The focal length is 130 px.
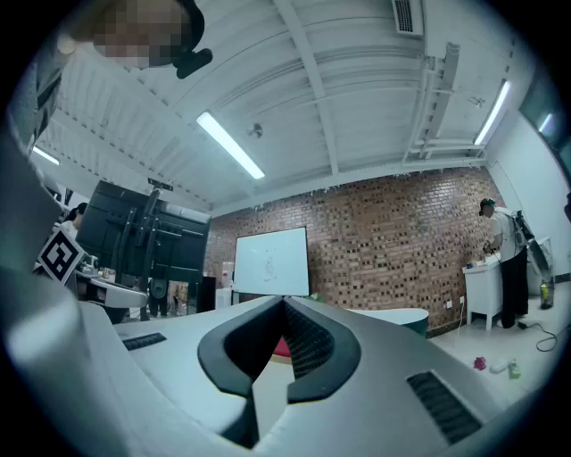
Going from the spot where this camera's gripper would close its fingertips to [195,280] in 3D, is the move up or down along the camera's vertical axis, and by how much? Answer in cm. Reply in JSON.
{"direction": "down", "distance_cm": 47.8}

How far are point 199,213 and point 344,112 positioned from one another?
230.1 centimetres

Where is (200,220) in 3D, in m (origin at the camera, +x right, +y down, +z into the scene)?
(-0.899, -0.084, 1.339)

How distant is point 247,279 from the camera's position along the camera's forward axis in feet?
6.521

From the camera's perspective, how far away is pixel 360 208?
1970mm

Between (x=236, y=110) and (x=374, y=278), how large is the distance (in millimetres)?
2953

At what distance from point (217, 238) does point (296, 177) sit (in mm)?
2322

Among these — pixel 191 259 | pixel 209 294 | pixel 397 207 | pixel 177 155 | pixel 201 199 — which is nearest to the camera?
pixel 191 259

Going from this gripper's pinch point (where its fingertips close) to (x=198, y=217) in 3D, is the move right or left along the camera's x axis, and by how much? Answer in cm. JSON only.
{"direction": "left", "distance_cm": 91.2}

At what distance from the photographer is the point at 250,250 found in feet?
7.045

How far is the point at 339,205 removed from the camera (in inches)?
83.95

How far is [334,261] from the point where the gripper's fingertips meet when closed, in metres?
1.986

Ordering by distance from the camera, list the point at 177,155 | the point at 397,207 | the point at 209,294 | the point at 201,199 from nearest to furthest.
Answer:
the point at 397,207 → the point at 177,155 → the point at 209,294 → the point at 201,199

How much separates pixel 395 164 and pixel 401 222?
116.2 cm

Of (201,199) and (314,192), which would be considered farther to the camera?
(201,199)

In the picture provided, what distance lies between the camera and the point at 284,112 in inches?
58.69

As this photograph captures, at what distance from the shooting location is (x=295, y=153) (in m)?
2.193

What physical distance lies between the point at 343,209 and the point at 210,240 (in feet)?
10.103

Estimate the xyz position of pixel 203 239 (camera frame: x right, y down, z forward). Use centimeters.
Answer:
(-83.9, 12.8, 131.7)

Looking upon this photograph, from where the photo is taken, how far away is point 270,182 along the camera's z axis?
2.916 m

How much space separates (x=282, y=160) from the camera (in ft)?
7.639

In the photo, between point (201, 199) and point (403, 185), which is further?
point (201, 199)

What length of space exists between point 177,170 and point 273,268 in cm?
278.2

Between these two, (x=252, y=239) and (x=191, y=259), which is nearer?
(x=191, y=259)

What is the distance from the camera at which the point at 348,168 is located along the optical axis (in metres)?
2.428

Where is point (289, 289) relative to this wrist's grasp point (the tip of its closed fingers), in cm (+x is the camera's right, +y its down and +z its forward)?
(10.0, 77.1, 158.8)

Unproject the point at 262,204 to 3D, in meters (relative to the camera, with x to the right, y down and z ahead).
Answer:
(-0.420, -0.485, 2.809)
